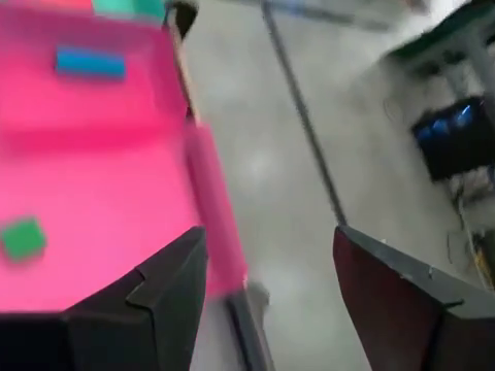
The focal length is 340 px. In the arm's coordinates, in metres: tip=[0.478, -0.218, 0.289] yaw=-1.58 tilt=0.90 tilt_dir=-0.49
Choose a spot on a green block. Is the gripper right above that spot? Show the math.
Green block: at (23, 236)
Going straight down, the gripper lands at: (104, 302)
Gap right in the picture ≈ -0.081 m
Gap up in the picture ≈ 0.050 m
Picture right, in the arm's axes = (cos(yaw), sin(yaw)) = (cos(-1.58), sin(-1.58)) = (-0.009, -1.000)
Picture up, in the arm's axes = (-sin(yaw), cos(yaw)) = (1.000, -0.009)
Move = gap right × picture right + gap up × picture up = -0.081 × (-0.009, -1.000) + 0.050 × (1.000, -0.009) = (0.051, 0.081) m
Goal = tip + move = (0.478, -0.218) + (0.051, 0.081) = (0.529, -0.137) m
Length of the move = √(0.051² + 0.081²) = 0.096 m
Lined up (within 0.02 m)? 0.096 ≥ 0.02, so no
